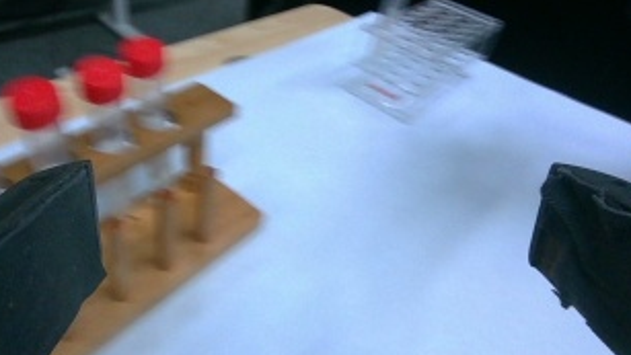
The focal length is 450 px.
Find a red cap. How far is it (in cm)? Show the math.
Pixel: (29, 95)
Endpoints: (22, 78), (45, 126)
Size in the image = √((45 − 22)² + (126 − 78)²) = 53 px
True size ≈ 2.2 cm
Depth = focal length × true size / size in the image = 450 × 2.2 / 53 = 18.7 cm
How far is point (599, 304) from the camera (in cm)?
7.2
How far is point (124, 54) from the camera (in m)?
0.211
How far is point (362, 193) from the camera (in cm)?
35.4
